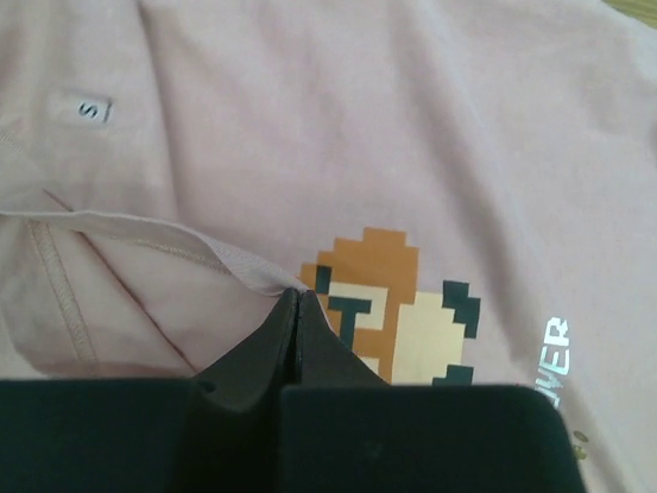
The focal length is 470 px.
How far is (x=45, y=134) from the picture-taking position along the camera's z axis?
0.196 meters

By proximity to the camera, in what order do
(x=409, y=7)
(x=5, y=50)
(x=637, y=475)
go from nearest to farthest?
(x=5, y=50)
(x=409, y=7)
(x=637, y=475)

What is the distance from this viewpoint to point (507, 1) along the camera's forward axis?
0.776 ft

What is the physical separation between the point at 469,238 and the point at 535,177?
1.89 inches

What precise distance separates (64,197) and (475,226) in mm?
191

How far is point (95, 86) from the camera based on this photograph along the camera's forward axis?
199 mm

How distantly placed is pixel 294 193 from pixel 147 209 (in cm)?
6.5

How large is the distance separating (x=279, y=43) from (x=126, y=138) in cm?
8.2

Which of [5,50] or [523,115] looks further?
[523,115]

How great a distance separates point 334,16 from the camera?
21.9 centimetres

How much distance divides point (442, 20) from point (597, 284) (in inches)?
6.24

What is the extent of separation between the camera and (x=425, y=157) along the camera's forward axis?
9.00 inches

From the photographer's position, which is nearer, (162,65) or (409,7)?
(162,65)

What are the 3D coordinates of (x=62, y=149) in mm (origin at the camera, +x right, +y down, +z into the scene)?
(-115, -42, 197)

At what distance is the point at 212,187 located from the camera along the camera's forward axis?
209 mm

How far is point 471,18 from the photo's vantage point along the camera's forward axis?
0.233m

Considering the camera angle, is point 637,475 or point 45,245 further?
point 637,475

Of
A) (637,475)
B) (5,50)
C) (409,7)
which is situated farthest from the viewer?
(637,475)

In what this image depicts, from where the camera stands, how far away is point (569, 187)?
24.4 cm

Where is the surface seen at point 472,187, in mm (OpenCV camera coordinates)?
(72, -30, 233)

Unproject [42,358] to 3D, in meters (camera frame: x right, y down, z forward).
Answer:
(-0.122, 0.048, 0.195)

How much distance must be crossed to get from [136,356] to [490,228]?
0.585ft

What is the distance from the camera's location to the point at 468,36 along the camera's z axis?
232 millimetres
